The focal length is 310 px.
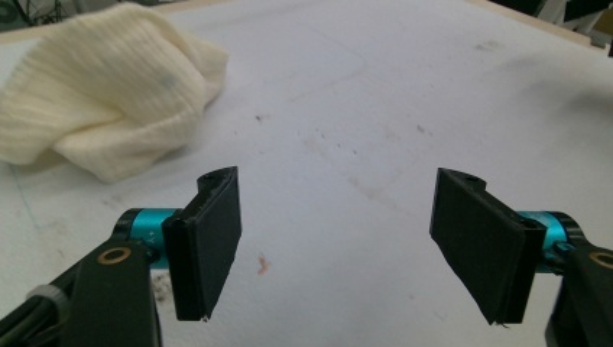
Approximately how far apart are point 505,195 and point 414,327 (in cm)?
13.7

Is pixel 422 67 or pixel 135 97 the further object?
pixel 422 67

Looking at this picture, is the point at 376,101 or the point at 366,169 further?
the point at 376,101

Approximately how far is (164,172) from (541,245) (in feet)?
0.719

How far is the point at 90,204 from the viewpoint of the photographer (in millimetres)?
200

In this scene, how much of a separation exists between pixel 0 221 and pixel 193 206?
19.0 centimetres

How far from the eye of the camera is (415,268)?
19.2 cm

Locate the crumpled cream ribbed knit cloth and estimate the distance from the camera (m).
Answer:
(109,93), 0.212 m

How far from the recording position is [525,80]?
0.374 meters

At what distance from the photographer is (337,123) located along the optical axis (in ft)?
0.923

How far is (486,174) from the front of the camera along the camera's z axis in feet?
0.838

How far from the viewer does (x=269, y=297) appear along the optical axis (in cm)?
17.2

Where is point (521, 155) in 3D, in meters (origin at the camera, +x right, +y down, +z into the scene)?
(0.190, -0.016, 0.276)

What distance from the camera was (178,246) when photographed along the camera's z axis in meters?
0.069

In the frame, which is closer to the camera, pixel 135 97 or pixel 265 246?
pixel 265 246

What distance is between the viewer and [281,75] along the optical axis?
32.6cm

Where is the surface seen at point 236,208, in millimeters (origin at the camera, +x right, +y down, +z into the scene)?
(-22, 11, 97)

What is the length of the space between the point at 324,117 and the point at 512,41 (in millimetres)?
361
